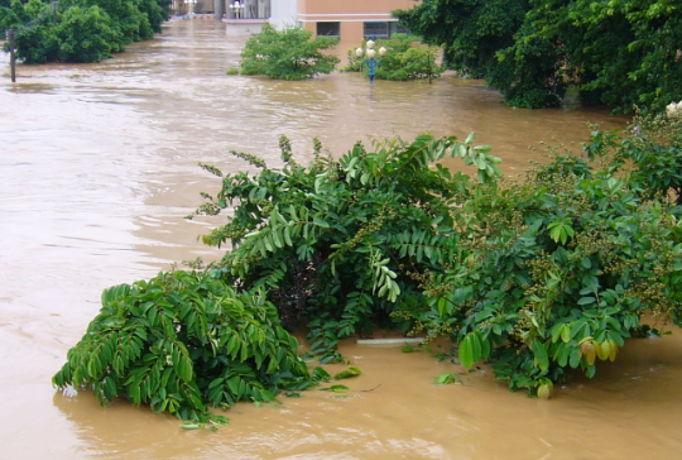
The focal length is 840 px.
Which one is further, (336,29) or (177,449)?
(336,29)

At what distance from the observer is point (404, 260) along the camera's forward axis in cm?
702

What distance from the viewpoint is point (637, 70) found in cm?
1770

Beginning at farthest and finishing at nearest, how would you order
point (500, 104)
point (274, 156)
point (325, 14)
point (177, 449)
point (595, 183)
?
point (325, 14), point (500, 104), point (274, 156), point (595, 183), point (177, 449)

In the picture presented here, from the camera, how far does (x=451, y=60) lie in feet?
79.7

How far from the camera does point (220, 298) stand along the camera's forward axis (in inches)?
221

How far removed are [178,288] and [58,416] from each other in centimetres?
108

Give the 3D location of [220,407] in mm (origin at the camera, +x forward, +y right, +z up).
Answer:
(5361, -769, -1132)

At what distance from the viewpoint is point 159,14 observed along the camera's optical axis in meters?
57.3

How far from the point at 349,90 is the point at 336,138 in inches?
381

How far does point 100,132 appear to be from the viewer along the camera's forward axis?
61.4 feet

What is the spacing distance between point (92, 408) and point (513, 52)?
712 inches

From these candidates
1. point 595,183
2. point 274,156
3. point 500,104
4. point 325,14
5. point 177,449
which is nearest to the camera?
point 177,449

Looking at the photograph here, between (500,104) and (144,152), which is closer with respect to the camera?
(144,152)

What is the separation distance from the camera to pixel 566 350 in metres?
5.20

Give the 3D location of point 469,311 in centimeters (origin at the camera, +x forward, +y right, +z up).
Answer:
(578, 89, -56)

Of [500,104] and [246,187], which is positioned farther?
[500,104]

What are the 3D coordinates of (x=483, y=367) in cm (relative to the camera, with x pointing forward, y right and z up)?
(615, 104, -101)

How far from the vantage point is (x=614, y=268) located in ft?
17.2

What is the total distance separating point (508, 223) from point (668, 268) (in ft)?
3.80

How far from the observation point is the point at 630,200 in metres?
5.94

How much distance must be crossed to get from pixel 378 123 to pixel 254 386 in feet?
48.7

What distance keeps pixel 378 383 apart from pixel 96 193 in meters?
8.07
